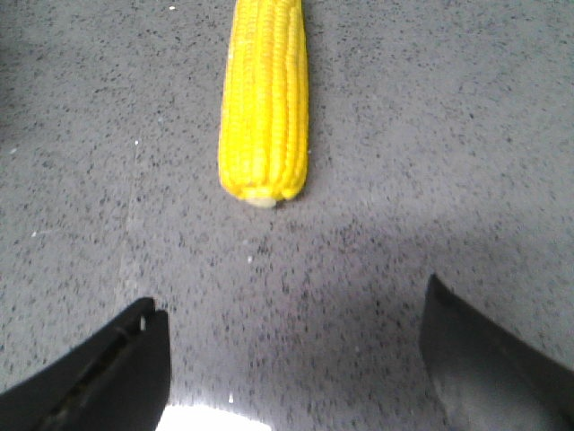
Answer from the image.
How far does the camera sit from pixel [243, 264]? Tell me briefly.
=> Depth: 26.3 cm.
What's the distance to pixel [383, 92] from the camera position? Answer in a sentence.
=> I'd estimate 29.8 cm.
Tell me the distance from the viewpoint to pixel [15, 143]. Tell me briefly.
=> 29.0 cm, roughly.
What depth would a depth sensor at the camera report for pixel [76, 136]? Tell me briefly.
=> Looks like 29.0 cm.
